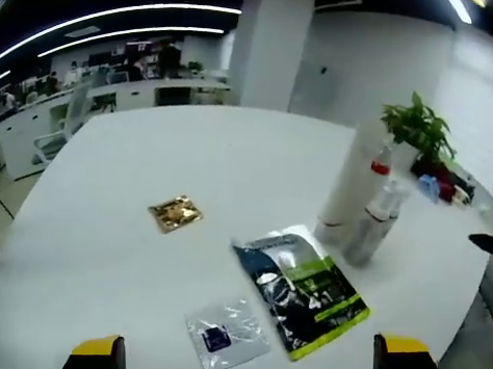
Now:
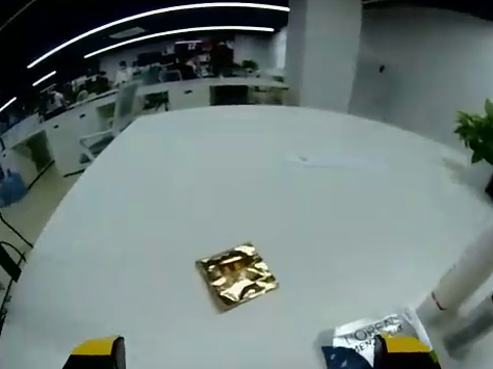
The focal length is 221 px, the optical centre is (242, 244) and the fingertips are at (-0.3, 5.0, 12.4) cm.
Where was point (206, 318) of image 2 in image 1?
[154, 238]
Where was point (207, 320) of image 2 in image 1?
[155, 239]
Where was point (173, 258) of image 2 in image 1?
[131, 207]
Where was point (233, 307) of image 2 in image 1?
[173, 229]
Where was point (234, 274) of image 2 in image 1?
[174, 212]
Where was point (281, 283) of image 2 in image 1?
[205, 215]
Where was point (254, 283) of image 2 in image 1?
[187, 216]
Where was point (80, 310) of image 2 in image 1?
[61, 248]
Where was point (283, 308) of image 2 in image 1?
[207, 229]
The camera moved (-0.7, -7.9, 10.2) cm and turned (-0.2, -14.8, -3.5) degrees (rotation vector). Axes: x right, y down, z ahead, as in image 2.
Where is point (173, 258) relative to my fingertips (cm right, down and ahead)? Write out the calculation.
In image 1: (131, 207)
Lens distortion: too large to triangulate
Depth by eye ≈ 22.5 cm
Right of the camera ≈ -7.4 cm
Down from the camera ≈ 1.5 cm
Offset = (right, down, depth) - fingertips = (-7.4, 1.5, 22.5) - (-0.3, 5.0, 12.4) = (-7.1, -3.5, 10.1) cm
Between the fingers? no
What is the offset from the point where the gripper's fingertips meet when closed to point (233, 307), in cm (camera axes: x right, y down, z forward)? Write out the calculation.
In image 1: (173, 229)
Lens distortion: small
Corrected for the turn = (173, 229) rotated by (0.2, 14.8, 3.5) degrees = (233, 227)
Parallax in y = 227 - 307 = -80 px
Pixels from centre = 227 - 244 = -17 px
Depth = (focal length × move down - pixels from centre × move ahead) / parallax = (221 × (-7.9) - (-17) × 10.2) / (-80) = (-1745.9 - (-173.4)) / (-80) = -1572.5 / (-80) = 19.7 cm
Right of the camera ≈ -0.9 cm
Down from the camera ≈ 5.8 cm
Offset = (right, down, depth) - fingertips = (-0.9, 5.8, 19.7) - (-0.3, 5.0, 12.4) = (-0.6, 0.8, 7.3) cm
Between the fingers? no
